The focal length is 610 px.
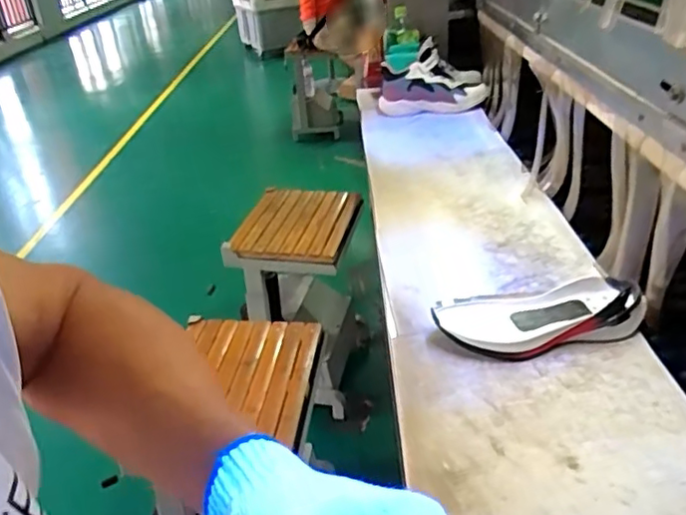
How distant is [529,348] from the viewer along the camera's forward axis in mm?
717

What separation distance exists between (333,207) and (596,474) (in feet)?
3.86

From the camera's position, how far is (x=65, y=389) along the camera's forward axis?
37.7cm

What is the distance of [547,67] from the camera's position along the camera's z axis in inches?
42.72

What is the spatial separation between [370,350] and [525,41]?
1072 millimetres

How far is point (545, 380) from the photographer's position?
0.69 meters

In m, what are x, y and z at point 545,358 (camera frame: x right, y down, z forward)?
(0.234, 0.117, 0.719)

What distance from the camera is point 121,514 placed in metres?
1.03

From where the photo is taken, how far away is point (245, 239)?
1.51 metres

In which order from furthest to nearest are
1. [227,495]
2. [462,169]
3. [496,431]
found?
[462,169] > [496,431] > [227,495]

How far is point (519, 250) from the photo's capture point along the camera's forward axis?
948 mm

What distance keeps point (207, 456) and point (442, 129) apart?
48.09 inches

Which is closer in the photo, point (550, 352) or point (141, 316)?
point (141, 316)

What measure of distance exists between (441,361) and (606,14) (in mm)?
463

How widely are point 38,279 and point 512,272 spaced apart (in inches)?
26.29

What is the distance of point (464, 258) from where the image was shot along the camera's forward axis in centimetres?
92.2

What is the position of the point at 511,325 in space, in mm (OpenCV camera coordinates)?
(204, 83, 757)

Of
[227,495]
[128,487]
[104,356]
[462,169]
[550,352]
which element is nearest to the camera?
[227,495]

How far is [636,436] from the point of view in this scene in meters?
0.61

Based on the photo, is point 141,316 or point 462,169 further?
point 462,169

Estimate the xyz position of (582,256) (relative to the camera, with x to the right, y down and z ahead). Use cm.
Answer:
(34.4, -0.2, 89.7)

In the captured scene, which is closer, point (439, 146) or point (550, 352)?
point (550, 352)

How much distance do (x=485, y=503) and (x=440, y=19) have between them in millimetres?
1551
